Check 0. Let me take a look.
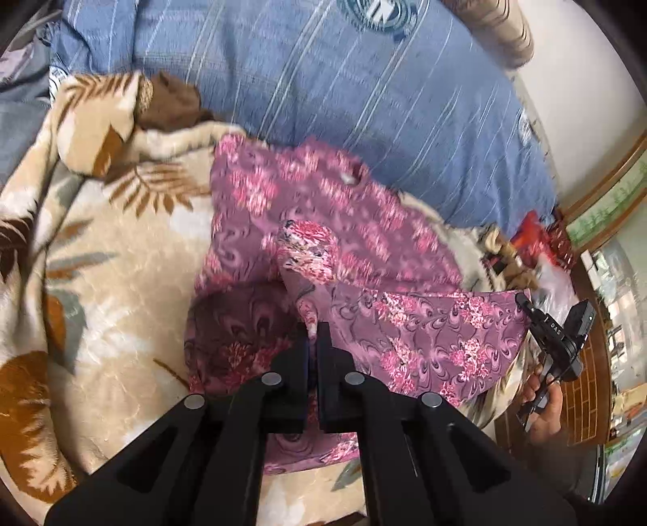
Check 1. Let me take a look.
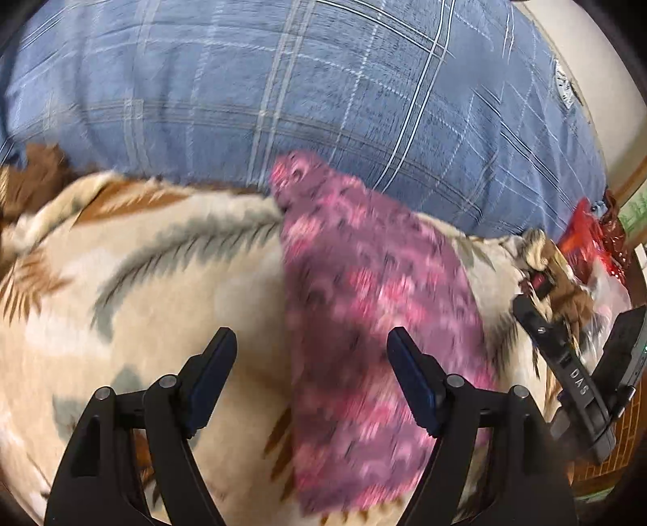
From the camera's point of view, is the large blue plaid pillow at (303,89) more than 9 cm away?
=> Yep
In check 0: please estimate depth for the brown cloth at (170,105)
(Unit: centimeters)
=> Roughly 23.4 cm
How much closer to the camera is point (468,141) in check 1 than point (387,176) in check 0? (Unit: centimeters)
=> 20.4 cm
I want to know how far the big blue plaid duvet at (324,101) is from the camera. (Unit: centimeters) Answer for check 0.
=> Roughly 33.6 cm
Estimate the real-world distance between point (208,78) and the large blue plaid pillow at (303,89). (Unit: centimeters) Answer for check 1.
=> Roughly 10.2 cm
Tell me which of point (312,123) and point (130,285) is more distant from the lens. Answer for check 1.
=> Point (312,123)
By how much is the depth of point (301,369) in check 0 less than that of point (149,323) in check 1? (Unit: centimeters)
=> 6.8 cm
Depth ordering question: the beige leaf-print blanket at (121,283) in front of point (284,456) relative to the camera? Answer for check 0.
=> Nope
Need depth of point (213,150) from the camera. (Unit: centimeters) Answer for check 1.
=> Roughly 24.3 cm
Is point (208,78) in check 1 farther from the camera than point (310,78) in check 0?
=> Nope
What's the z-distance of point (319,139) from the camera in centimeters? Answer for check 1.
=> Roughly 25.6 cm
